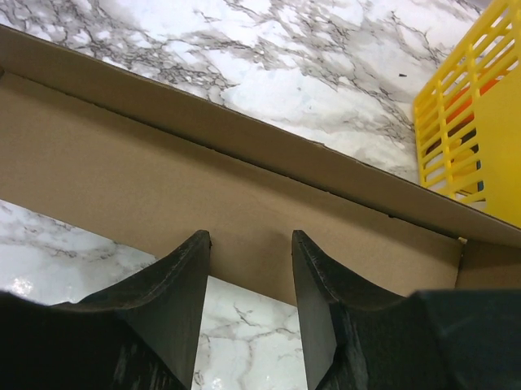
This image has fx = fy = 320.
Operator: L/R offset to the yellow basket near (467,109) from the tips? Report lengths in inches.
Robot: About 7.4 inches to the right.
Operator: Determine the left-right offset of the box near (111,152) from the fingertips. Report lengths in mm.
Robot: I'd say 69 millimeters to the left.
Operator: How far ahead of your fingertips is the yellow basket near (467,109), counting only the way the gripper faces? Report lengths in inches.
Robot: Around 6.2 inches to go.
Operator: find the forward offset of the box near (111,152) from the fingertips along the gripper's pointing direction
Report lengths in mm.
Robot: Approx. 38 millimeters.
